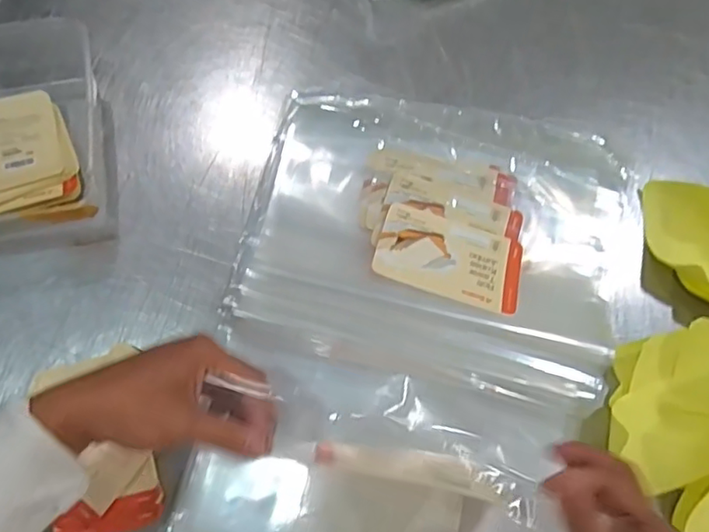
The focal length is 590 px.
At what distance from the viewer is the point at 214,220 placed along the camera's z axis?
55.4 centimetres

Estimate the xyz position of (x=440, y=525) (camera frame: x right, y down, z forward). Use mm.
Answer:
(69, 210, 480)

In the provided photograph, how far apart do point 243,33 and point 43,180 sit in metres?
0.251

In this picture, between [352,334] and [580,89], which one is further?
[580,89]

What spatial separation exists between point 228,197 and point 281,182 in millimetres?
54

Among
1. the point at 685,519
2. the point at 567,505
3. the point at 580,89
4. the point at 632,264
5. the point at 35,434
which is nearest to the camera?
the point at 35,434

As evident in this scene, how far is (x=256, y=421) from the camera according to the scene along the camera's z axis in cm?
38.4

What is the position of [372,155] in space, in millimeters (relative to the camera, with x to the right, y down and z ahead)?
(17, -104, 559)

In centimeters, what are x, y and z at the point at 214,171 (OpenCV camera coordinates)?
(-13.8, -9.2, 57.0)

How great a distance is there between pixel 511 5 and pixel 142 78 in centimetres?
41.4

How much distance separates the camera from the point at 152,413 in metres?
0.351

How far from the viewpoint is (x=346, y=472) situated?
0.485m

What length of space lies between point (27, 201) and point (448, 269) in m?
0.390

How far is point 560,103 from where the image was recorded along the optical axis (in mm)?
651

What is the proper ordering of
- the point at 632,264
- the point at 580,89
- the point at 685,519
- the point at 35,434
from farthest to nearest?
the point at 580,89, the point at 632,264, the point at 685,519, the point at 35,434

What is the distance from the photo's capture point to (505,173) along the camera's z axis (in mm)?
568

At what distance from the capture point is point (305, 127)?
1.871ft

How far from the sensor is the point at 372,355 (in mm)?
551

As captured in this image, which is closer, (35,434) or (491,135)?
(35,434)

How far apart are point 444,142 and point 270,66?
0.650ft

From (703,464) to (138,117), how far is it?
1.951 feet

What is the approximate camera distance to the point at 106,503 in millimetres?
467

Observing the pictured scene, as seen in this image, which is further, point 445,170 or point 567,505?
point 445,170
